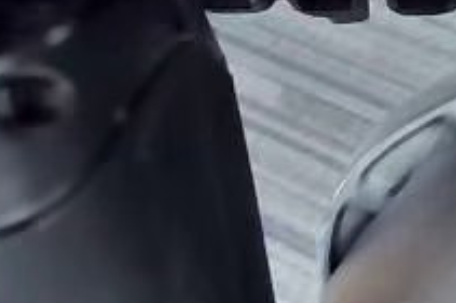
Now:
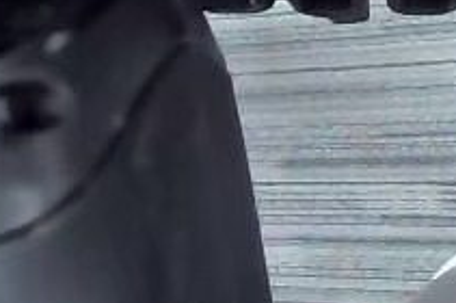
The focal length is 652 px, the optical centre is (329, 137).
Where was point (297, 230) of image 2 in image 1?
hidden
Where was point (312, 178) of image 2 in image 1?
hidden
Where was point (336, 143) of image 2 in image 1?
hidden
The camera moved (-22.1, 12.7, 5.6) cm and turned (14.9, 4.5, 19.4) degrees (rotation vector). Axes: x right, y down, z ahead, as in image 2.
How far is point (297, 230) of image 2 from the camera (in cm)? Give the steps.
Same point in image 1: hidden, so can't triangulate
Estimated depth ≈ 68.5 cm
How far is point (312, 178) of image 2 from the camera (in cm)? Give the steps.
Same point in image 1: hidden, so can't triangulate
Estimated depth ≈ 68.2 cm
